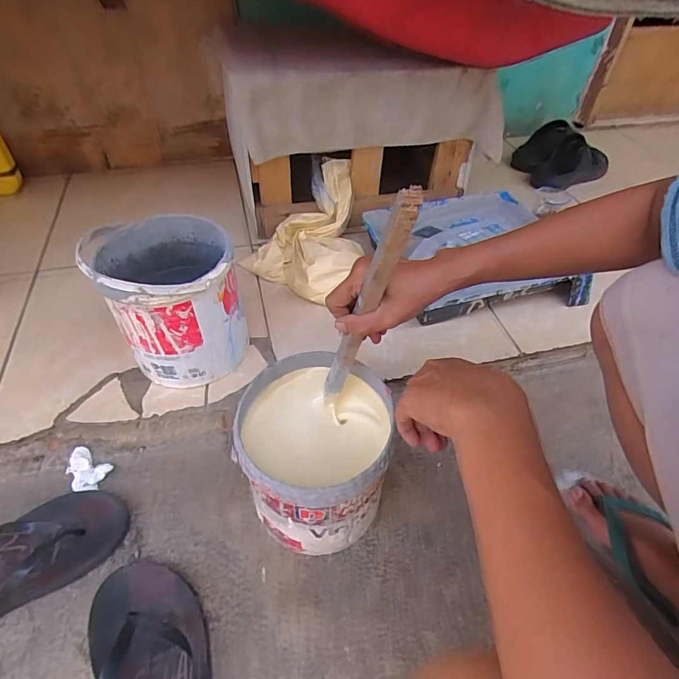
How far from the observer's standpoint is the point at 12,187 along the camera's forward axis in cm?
94.9

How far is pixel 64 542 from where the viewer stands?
20.60 inches

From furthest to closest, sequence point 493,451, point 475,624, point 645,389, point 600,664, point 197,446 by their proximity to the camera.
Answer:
point 197,446 > point 475,624 > point 645,389 > point 493,451 > point 600,664

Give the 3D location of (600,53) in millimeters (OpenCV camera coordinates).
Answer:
(808, -885, 1322)

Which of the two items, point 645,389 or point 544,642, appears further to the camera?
point 645,389

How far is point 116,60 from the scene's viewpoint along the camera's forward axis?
863 millimetres

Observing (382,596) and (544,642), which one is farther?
(382,596)

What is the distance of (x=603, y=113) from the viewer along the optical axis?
1503 millimetres

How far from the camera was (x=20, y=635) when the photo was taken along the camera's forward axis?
1.565 ft

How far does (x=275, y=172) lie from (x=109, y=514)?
1.982 ft

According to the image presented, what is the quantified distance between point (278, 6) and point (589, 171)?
919 millimetres

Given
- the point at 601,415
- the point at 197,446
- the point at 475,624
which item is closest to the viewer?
the point at 475,624

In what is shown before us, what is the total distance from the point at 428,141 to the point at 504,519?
0.790 metres

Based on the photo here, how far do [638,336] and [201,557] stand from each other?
531 millimetres

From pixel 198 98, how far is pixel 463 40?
575 millimetres

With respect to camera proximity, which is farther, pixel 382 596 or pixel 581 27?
pixel 581 27

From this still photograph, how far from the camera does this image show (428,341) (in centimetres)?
71.5

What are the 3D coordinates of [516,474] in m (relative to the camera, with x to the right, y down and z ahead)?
(0.090, 0.069, 0.217)

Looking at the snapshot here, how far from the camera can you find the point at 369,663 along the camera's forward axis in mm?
465

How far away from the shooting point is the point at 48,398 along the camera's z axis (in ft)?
2.040

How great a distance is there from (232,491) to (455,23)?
2.485 ft

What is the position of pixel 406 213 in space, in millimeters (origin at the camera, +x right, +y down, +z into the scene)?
(51, -95, 324)

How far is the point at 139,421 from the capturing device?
1.985 ft
